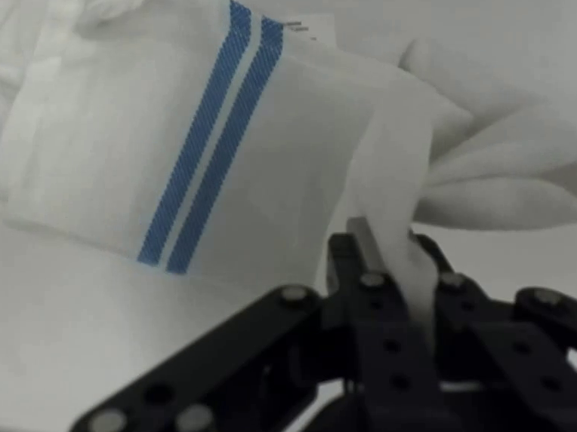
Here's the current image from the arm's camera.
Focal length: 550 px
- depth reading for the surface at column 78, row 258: 30.6cm
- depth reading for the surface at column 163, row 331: 31.8cm
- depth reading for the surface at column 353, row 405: 9.5cm
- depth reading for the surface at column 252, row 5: 24.7cm
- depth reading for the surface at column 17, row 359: 33.4cm
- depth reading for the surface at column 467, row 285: 13.0cm
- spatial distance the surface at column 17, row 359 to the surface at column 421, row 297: 28.8cm
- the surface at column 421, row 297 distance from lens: 13.4cm
